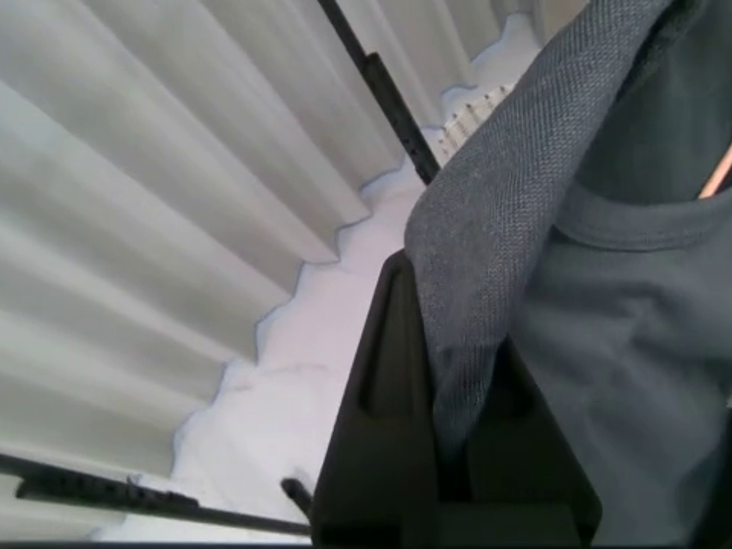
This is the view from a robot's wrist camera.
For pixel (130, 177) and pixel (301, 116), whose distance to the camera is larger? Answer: Pixel (301, 116)
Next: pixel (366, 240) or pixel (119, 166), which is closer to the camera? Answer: Pixel (119, 166)
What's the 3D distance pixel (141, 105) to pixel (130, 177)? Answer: 16.0 centimetres
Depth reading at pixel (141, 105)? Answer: 109.8 centimetres
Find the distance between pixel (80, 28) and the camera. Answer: 96.1 centimetres
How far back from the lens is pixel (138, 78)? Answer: 106.6 centimetres
